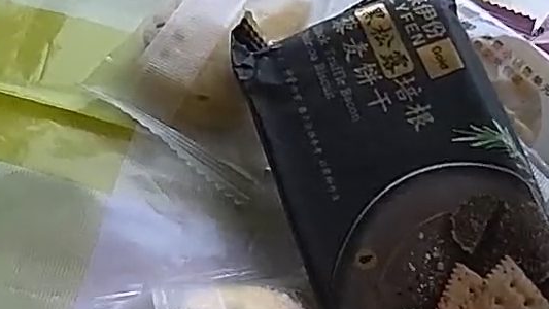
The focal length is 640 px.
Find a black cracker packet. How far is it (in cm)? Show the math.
Position in the image: (409, 192)
Edge pixels: (313, 286), (538, 196)
Apparent size = sqrt((538 - 313)^2 + (286 - 196)^2) = 242 px
Actual size: about 5.1 cm
Depth = focal length * actual size / apparent size = 640 * 5.1 / 242 = 13.5 cm
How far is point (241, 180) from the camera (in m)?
0.158
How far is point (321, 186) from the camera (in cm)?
13.5
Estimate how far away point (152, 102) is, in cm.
15.6
